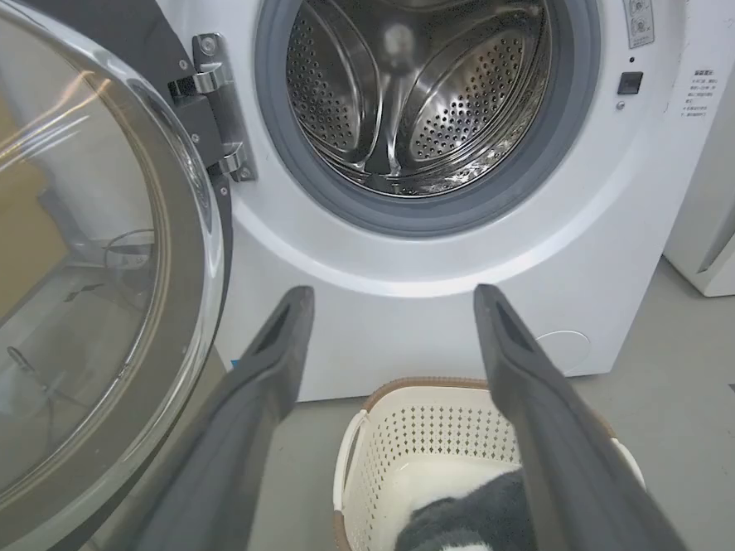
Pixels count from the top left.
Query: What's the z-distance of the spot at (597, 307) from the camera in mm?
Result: 547
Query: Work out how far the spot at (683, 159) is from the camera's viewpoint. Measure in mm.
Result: 412
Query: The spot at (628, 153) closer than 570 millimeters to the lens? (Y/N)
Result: Y
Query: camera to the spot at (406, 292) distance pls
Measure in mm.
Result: 528
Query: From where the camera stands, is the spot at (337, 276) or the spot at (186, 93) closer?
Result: spot at (186, 93)
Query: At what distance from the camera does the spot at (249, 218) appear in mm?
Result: 472
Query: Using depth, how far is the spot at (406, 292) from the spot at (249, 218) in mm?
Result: 212
